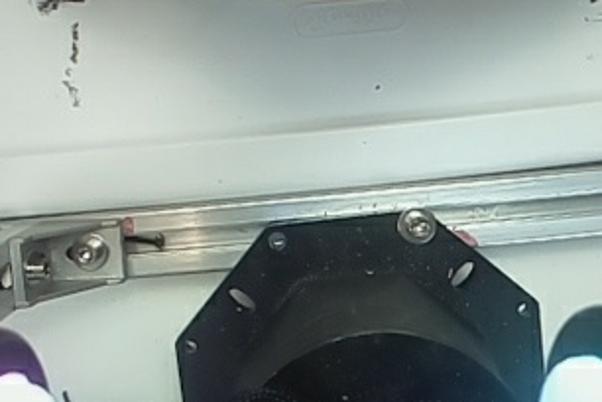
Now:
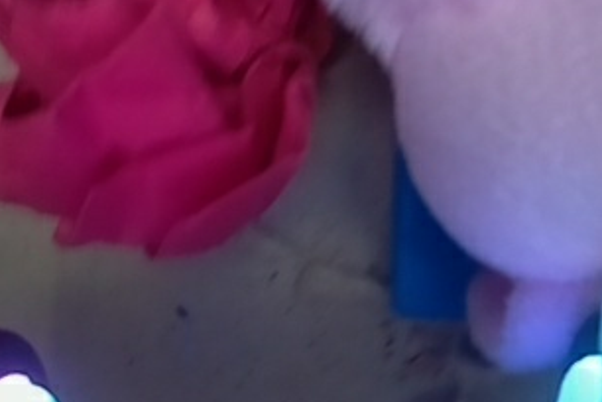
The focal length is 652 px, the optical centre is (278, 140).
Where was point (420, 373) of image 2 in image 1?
out of view
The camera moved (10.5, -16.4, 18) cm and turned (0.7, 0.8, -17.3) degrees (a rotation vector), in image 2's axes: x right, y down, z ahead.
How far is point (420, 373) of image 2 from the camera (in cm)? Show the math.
Same point in image 1: out of view, so can't triangulate
Depth by eye ≈ 10.5 cm
